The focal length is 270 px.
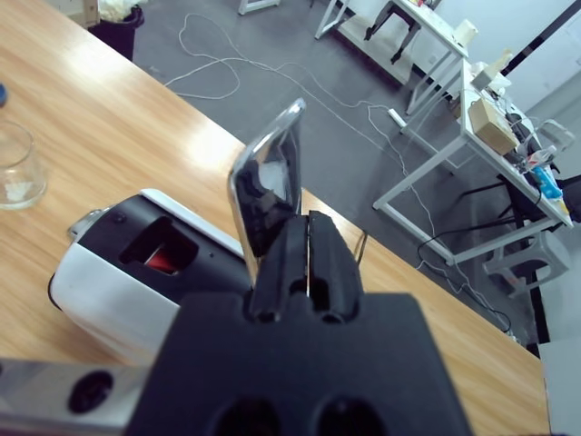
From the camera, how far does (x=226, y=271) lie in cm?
19.2

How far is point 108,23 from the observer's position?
1192mm

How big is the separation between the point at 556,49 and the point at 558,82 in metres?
0.41

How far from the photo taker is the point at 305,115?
211.4 centimetres

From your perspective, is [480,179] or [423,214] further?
[480,179]

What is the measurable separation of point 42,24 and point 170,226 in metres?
0.61

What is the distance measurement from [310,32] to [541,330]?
3568 millimetres

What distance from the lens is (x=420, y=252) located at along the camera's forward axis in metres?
1.93

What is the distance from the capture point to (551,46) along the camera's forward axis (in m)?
3.11

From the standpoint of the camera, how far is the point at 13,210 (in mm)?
325

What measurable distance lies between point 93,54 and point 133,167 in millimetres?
268

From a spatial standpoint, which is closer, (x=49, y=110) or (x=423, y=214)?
(x=49, y=110)

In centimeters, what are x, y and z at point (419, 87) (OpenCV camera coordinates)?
(154.6, -181.7, 340.8)

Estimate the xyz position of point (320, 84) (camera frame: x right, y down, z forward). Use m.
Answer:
(0.202, -1.334, 2.462)

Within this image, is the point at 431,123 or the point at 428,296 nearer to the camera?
the point at 428,296

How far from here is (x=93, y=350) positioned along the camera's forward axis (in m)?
0.30

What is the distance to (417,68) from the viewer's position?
367.8 centimetres
